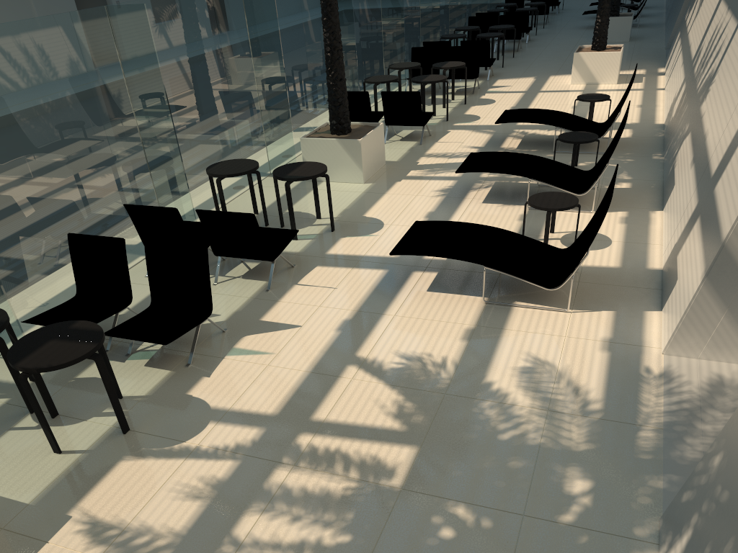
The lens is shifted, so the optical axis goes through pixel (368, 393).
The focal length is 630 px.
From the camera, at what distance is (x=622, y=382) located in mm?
5089

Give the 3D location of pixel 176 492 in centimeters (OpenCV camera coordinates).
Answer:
(-135, 70, 440)

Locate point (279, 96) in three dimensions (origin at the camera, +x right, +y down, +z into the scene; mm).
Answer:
(-1343, -4490, 9483)

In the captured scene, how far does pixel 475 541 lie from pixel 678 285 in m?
3.34

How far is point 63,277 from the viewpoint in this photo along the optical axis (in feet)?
21.9

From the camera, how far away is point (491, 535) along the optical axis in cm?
391

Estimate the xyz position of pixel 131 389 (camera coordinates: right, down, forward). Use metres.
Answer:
(-2.08, -0.04, 5.50)

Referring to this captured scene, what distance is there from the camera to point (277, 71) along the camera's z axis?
9282 millimetres

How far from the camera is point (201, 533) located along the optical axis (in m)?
4.08

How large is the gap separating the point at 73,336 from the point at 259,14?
21.3 ft

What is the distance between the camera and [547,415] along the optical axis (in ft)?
15.8

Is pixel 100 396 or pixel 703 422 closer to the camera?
pixel 703 422

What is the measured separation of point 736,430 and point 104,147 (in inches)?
265

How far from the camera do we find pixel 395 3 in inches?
525

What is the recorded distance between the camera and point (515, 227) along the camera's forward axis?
7832 mm

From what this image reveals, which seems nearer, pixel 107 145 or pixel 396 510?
pixel 396 510

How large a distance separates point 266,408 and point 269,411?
51mm

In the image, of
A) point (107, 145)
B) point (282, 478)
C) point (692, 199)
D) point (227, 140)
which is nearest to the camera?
point (282, 478)

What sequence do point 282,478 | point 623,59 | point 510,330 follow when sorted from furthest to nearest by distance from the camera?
point 623,59 > point 510,330 > point 282,478

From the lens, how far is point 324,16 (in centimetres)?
882

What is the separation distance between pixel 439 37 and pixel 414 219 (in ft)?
40.1

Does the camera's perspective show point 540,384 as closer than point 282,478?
No

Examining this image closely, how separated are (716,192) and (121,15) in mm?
6181
